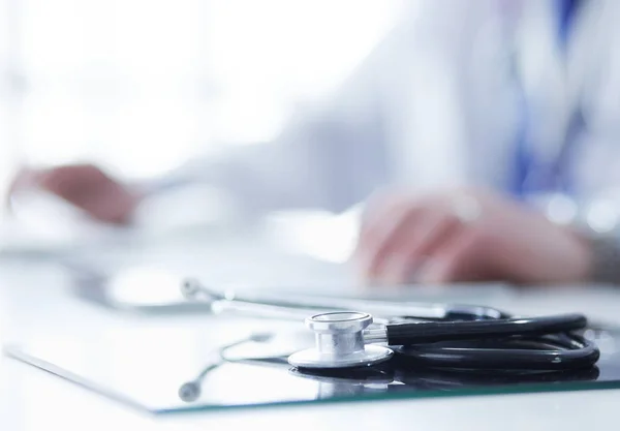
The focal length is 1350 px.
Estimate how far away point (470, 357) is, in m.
0.576
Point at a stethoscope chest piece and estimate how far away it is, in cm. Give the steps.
Position in the image: (340, 342)
Edges: (288, 358), (391, 349)
Size in pixels = sqrt((391 - 288)^2 + (358 - 349)^2) = 103 px
True size: about 4.5 cm
Distance from the camera = focal length * true size / size in pixels = 1350 * 4.5 / 103 = 59.0 cm
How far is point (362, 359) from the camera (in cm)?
58.1
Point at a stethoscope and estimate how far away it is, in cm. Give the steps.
Position in the image: (415, 333)
Edges: (186, 296), (598, 351)
Size in pixels = sqrt((598 - 186)^2 + (351 - 296)^2) = 416 px
True size: about 18.3 cm
Distance from the camera = focal length * true size / size in pixels = 1350 * 18.3 / 416 = 59.4 cm
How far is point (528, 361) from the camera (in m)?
0.573
